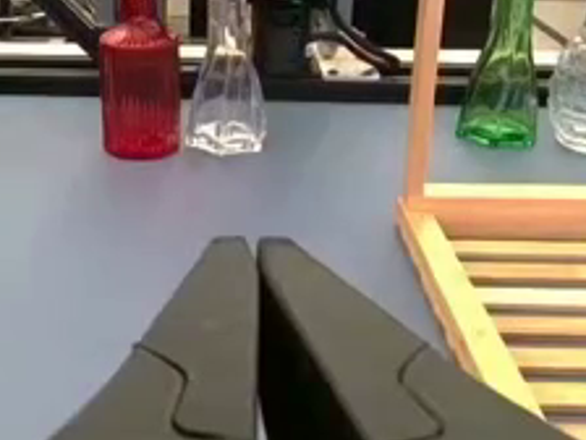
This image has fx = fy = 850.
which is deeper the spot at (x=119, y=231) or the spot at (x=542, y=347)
the spot at (x=119, y=231)
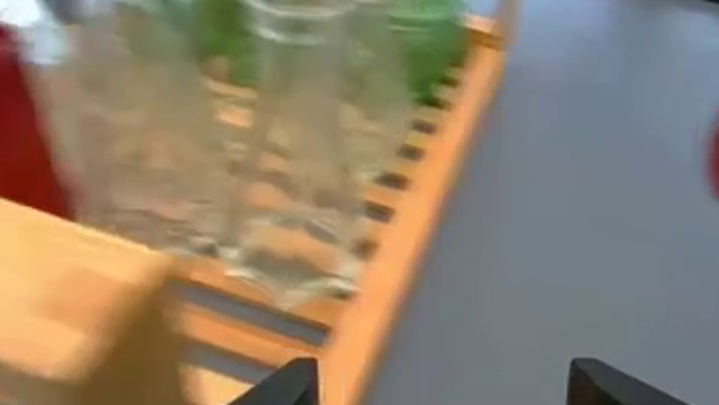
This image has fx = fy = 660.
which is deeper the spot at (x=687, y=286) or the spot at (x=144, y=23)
the spot at (x=687, y=286)
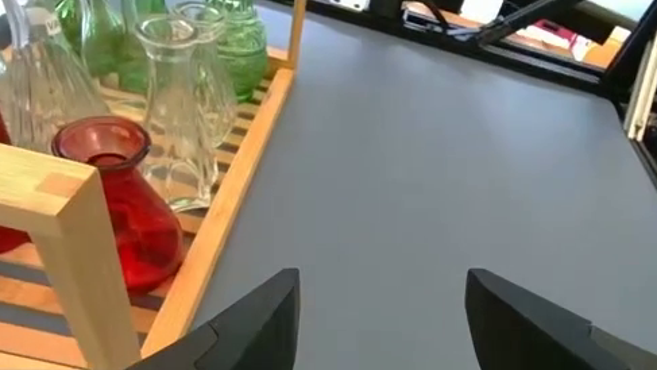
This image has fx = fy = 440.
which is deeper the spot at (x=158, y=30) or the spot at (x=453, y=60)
the spot at (x=453, y=60)
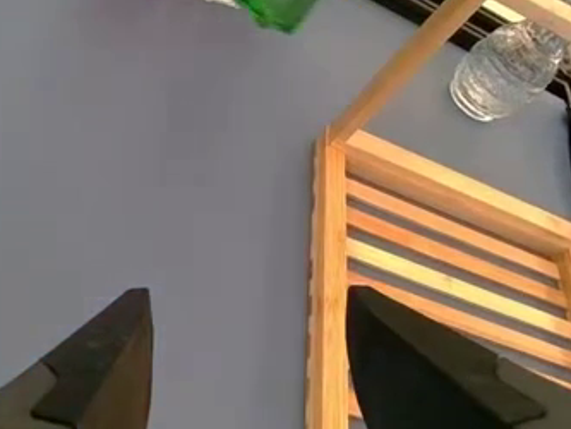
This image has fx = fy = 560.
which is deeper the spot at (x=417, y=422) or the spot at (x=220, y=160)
the spot at (x=220, y=160)
